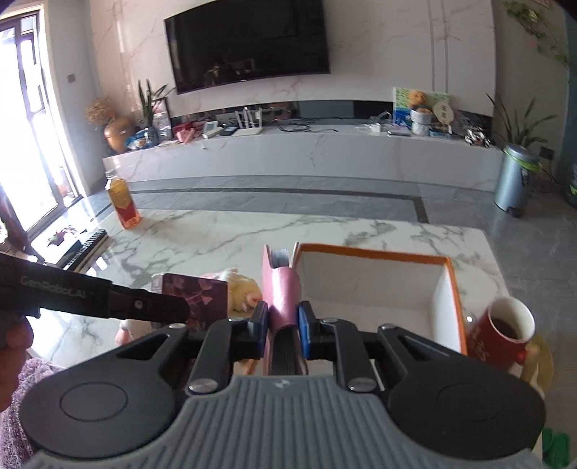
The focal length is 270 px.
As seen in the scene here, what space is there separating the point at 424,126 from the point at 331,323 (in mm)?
1654

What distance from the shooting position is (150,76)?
5.442ft

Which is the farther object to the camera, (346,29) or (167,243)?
(346,29)

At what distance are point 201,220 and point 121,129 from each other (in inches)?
79.41

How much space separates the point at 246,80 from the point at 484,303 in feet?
5.846

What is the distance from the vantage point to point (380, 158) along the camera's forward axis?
1485mm

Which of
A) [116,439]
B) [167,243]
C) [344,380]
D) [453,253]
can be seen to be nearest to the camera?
[116,439]

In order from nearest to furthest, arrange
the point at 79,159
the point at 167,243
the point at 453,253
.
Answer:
the point at 453,253 < the point at 167,243 < the point at 79,159

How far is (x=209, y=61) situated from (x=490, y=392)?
1.993 meters

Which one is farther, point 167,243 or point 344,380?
point 167,243

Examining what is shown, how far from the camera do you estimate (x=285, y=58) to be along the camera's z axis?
54.09 inches

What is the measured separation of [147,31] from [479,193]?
8.837 ft

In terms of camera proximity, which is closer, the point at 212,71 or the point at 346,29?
the point at 346,29

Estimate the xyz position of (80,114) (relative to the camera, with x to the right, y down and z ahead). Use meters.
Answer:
(-1.977, -1.193, 1.730)

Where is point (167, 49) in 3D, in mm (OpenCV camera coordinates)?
(-928, -1458, 1496)

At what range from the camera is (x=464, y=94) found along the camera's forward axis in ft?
4.032

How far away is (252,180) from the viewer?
1730 millimetres

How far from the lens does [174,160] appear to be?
6.279 ft

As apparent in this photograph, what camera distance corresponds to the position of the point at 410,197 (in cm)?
135.7

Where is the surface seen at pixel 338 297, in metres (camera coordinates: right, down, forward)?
(0.069, 0.081, 0.369)

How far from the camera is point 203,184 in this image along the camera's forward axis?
180.0cm

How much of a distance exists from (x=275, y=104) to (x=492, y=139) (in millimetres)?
1511

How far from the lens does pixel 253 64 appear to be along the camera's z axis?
1.445 m
